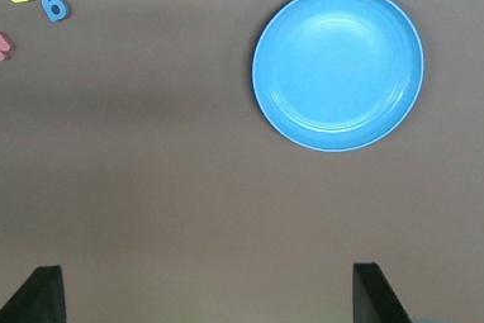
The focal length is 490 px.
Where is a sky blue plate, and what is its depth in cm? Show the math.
Pixel: (338, 62)
Edge pixels: (252, 69), (422, 69)
Apparent size = 422 - 252 = 170 px
Real size ≈ 19.6 cm
Depth = focal length * real size / apparent size = 490 * 19.6 / 170 = 56.5 cm
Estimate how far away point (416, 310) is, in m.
0.69
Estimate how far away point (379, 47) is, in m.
0.57
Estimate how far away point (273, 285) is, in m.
0.68
